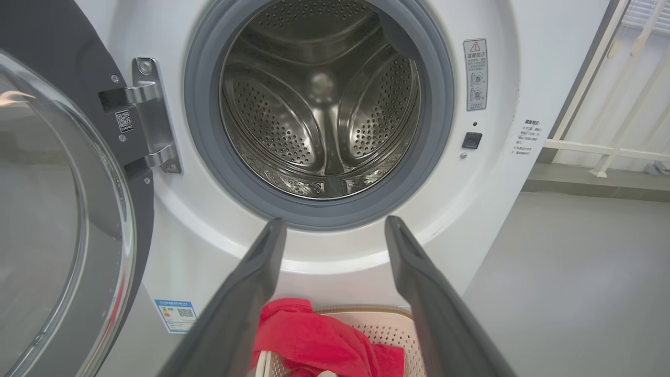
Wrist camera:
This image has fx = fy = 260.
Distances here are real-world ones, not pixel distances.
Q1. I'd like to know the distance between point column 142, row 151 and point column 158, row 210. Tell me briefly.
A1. It's about 10.9 centimetres.

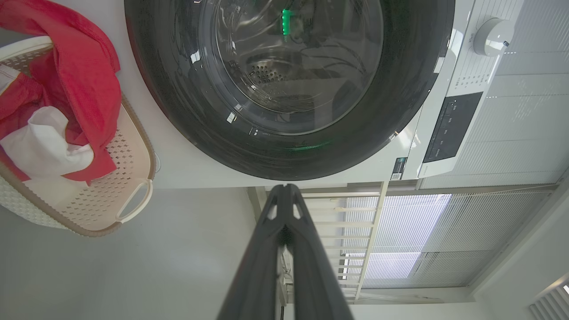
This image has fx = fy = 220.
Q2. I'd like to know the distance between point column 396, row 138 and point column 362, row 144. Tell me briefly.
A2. It's about 10.1 centimetres.

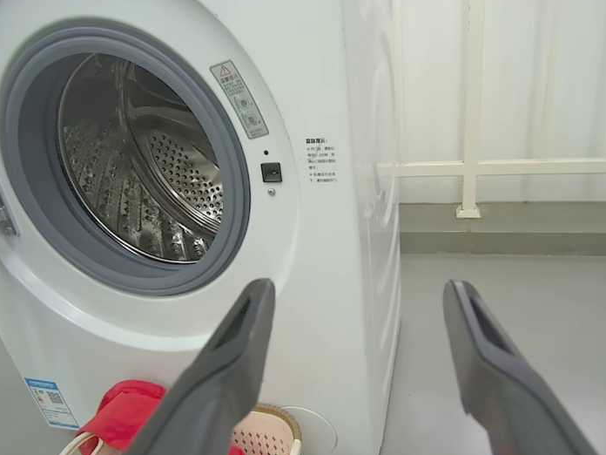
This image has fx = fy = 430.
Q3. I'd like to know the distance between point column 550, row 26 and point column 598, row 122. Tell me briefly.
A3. It's about 31.7 centimetres.

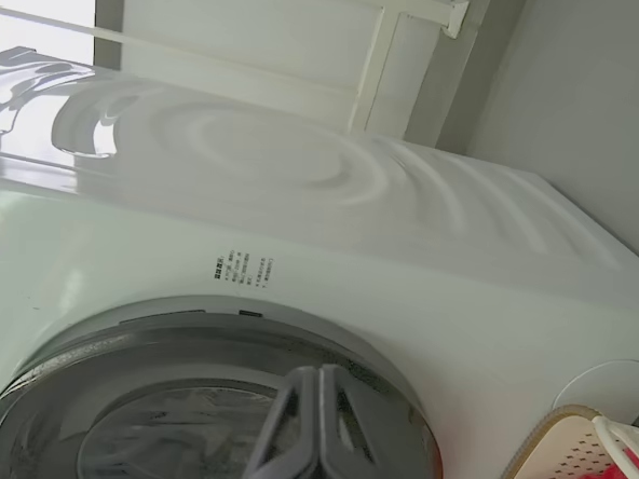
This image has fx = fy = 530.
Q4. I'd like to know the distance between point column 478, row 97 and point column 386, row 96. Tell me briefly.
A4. It's about 24.3 centimetres.

